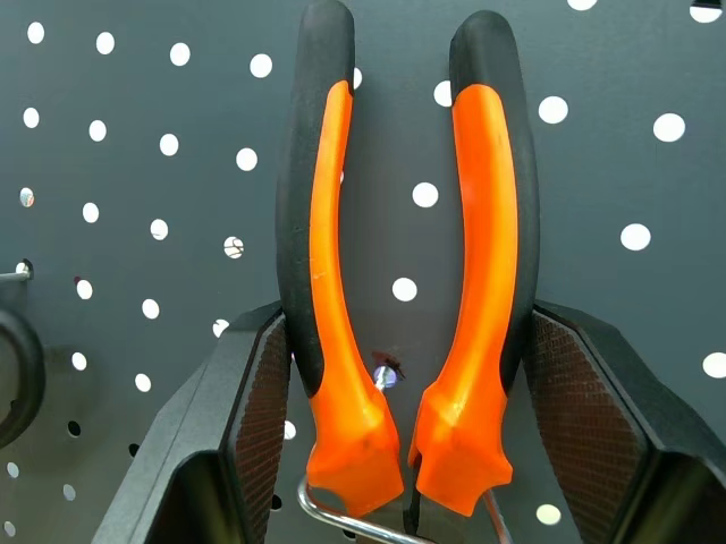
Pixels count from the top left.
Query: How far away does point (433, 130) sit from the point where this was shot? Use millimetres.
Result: ~110 mm
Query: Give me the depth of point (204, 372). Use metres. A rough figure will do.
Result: ~0.07 m
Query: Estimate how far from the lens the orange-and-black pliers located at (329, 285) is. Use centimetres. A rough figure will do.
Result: ~9 cm
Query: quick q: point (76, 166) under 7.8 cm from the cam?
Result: nope
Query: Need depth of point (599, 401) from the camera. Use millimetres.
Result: ~68 mm
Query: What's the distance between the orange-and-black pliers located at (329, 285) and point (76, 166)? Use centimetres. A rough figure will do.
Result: ~10 cm
